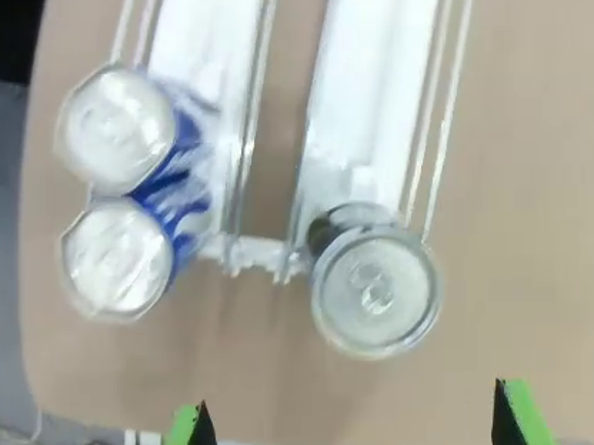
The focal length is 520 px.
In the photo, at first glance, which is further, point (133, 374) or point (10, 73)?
point (10, 73)

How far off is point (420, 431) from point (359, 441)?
0.049 meters

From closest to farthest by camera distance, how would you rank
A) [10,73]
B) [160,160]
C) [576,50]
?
[160,160]
[576,50]
[10,73]

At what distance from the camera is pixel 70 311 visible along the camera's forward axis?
0.363 metres

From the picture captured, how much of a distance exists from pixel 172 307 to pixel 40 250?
11.0cm

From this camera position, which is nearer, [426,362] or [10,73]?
[426,362]

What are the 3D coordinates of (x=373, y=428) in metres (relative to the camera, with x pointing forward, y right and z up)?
(0.378, 0.058, -0.160)

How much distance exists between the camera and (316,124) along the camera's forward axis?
33.6 centimetres

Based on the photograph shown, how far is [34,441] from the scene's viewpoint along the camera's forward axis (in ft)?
4.429

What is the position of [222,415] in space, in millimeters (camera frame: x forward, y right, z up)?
(376, -59, -147)

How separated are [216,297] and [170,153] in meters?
0.173

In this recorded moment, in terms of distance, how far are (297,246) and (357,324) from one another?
0.142 meters

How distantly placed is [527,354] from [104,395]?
1.095ft

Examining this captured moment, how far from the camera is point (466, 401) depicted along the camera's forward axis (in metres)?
0.375

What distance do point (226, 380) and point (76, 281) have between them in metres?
0.187

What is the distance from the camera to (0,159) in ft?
4.082

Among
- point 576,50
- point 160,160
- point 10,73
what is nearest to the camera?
point 160,160

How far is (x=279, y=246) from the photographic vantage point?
35.2cm

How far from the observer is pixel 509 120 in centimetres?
34.2

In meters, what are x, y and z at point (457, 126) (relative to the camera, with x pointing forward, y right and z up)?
(0.343, 0.110, 0.067)

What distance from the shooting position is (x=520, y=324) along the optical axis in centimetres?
36.5

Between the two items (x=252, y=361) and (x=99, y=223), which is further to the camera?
(x=252, y=361)

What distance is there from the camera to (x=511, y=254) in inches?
14.04
